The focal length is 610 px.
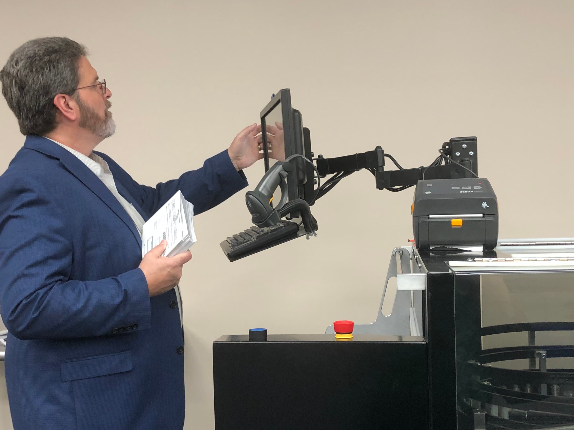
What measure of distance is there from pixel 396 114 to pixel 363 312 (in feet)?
2.44

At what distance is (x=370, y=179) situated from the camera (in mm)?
2295

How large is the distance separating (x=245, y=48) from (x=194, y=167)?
0.49m

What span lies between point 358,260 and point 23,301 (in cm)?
134

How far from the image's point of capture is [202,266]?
2.34 m

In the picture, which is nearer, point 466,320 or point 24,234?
point 466,320

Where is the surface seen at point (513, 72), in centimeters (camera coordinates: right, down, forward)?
(81, -51, 224)

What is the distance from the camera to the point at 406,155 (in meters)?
2.29

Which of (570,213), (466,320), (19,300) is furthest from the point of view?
(570,213)

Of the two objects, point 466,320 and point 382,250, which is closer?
point 466,320

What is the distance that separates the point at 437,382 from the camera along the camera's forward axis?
918 mm

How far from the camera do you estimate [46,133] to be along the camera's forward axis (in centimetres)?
149

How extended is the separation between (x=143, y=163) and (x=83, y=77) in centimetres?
91

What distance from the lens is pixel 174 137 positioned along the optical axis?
236 cm

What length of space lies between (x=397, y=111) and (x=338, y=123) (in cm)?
22

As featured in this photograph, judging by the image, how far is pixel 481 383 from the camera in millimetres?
939

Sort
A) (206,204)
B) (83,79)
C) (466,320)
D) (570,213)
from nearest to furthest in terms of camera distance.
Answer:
(466,320)
(83,79)
(206,204)
(570,213)

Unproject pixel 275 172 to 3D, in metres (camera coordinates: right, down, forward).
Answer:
(-0.02, -0.08, 1.15)

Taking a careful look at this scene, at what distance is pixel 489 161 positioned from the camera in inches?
88.5

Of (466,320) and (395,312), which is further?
(395,312)

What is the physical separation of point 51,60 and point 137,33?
101cm

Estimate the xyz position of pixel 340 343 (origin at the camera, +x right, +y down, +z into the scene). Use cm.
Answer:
(8, 20, 95)

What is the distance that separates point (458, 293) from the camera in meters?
0.92
